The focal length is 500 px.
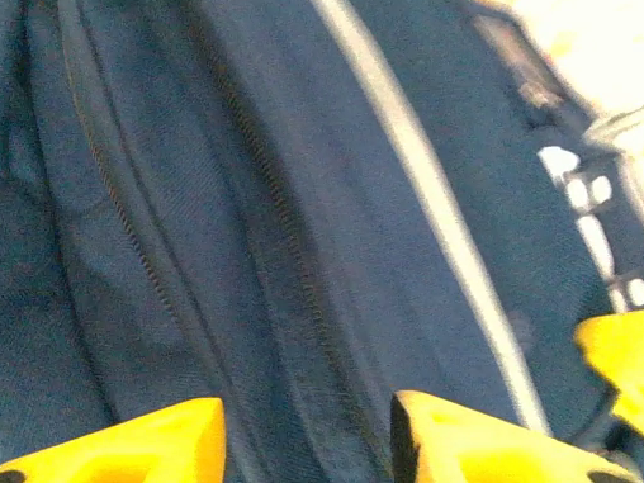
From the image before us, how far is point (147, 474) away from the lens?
0.07 meters

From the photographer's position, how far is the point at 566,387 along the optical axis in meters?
0.20

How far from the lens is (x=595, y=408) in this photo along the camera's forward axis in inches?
7.92

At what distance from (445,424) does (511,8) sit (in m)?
0.54

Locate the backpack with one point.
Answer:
(282, 221)

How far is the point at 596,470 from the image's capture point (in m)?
0.06

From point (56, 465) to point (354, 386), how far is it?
3.08 inches

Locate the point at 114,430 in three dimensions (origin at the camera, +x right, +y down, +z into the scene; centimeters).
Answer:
(-3.2, 2.9, 7.5)

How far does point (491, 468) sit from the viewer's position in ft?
0.24

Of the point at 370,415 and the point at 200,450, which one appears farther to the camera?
the point at 370,415

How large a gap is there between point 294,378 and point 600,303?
6.08 inches

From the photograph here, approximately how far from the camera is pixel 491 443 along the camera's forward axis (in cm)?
7.1

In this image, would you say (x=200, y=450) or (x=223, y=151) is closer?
(x=200, y=450)

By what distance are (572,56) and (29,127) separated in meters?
0.62

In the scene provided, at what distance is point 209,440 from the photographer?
83 mm

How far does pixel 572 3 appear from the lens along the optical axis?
1.679 feet

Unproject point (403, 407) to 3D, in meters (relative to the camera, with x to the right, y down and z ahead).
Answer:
(0.014, 0.028, 0.084)
